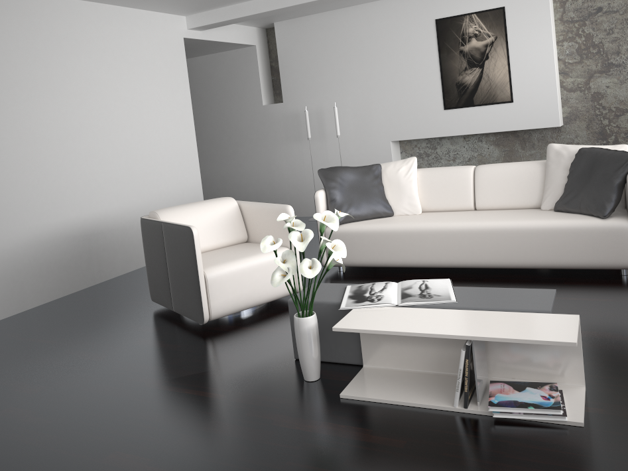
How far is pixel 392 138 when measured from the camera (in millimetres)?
6737

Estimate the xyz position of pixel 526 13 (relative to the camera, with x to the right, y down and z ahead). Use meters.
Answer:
(2.18, -2.26, 5.73)

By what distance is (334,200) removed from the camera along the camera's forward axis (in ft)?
15.1

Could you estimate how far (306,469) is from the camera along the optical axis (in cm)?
217

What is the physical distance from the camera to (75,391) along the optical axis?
3.05 m

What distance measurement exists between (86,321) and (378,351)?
2.32 meters

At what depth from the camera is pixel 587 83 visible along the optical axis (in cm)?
588

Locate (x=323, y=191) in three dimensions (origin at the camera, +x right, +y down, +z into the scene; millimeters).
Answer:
(73, -349, 4607)

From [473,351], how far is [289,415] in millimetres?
809

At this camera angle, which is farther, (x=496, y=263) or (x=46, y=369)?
(x=496, y=263)

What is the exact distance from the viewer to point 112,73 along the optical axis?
209 inches

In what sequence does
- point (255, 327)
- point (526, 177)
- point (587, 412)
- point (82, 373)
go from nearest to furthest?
point (587, 412)
point (82, 373)
point (255, 327)
point (526, 177)

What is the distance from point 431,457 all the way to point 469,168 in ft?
9.68

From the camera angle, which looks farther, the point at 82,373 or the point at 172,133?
the point at 172,133

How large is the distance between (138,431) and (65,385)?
2.60 feet

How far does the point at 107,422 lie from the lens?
8.85ft

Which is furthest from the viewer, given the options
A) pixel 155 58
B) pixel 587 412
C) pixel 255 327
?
pixel 155 58

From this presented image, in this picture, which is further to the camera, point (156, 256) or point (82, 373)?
point (156, 256)

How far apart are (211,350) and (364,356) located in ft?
3.14

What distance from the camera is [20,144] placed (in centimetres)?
455

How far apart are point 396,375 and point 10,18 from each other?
3.96 meters

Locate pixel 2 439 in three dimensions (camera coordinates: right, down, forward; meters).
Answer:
(-1.34, 0.87, 2.66)

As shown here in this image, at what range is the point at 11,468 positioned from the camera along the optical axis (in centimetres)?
242
